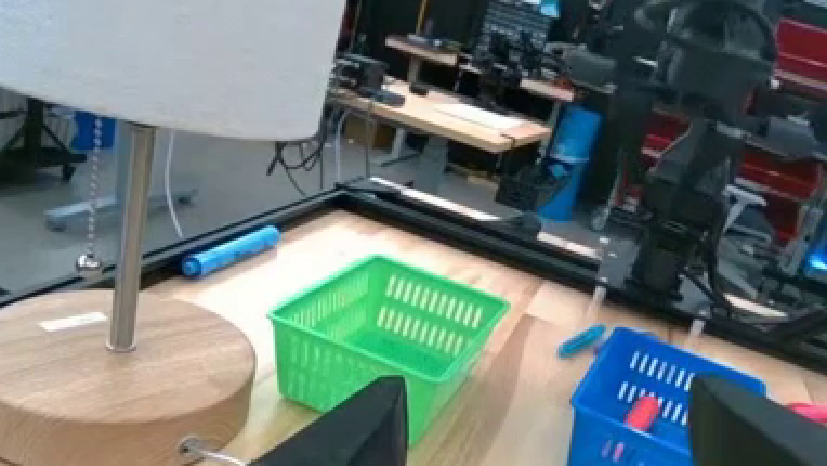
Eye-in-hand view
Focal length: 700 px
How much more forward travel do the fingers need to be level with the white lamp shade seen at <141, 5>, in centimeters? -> For the fingertips to be even with the white lamp shade seen at <141, 5>, the arm must advance 18.5 cm.
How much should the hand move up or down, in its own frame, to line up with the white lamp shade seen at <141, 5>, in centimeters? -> The up/down move of the end effector in its own frame that lines it up with the white lamp shade seen at <141, 5> is 6.7 cm up.
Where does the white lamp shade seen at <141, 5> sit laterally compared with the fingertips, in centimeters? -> Centering the tool tip on the white lamp shade seen at <141, 5> calls for a sideways translation of 14.2 cm left.
